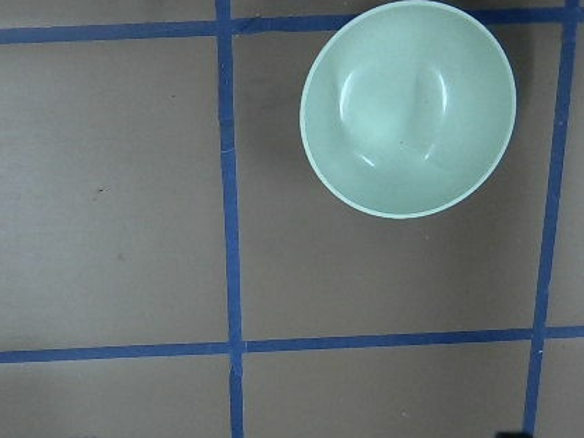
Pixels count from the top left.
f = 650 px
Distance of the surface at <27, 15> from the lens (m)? 0.419
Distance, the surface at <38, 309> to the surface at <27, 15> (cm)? 21.4
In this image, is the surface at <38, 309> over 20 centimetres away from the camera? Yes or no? Yes
